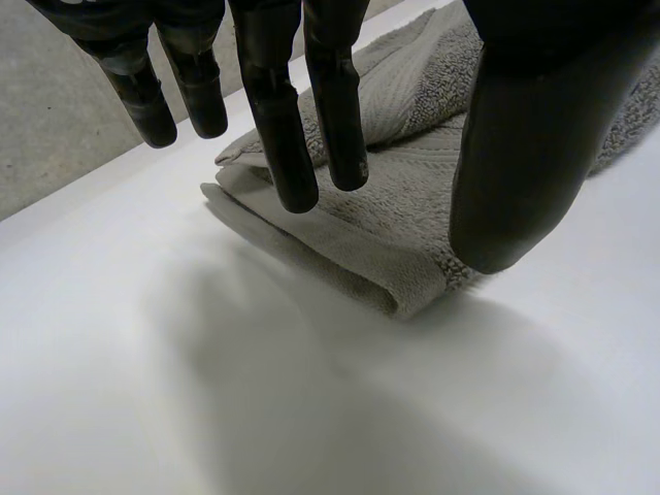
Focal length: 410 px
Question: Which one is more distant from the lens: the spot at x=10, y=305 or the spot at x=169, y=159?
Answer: The spot at x=169, y=159.

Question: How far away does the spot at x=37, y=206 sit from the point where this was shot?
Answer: 0.483 m.

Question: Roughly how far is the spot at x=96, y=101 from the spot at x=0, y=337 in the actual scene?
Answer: 0.409 m.

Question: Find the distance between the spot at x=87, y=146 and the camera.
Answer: 0.537 m.

